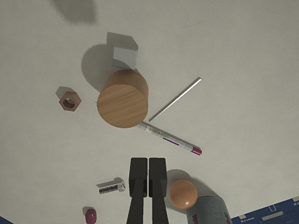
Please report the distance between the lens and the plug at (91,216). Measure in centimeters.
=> 32.9 centimeters.
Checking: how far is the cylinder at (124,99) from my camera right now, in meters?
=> 0.188 meters.
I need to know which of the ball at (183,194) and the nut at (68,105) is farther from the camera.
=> The ball.
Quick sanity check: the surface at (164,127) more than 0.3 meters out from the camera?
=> No.
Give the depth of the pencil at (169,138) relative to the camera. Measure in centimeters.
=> 25.3 centimeters.
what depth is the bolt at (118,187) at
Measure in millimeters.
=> 292 millimeters.
